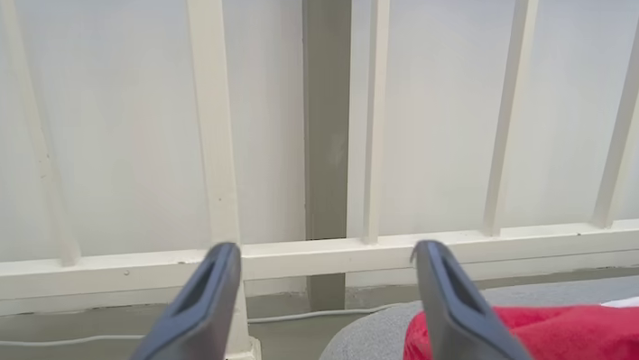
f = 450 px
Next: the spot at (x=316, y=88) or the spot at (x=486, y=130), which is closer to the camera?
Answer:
spot at (x=316, y=88)
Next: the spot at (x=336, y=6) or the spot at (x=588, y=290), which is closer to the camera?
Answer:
spot at (x=588, y=290)
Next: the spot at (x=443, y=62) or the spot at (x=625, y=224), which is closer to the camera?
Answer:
spot at (x=625, y=224)
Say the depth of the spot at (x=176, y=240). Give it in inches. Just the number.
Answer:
32.4
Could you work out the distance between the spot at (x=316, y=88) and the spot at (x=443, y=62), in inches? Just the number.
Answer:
9.6
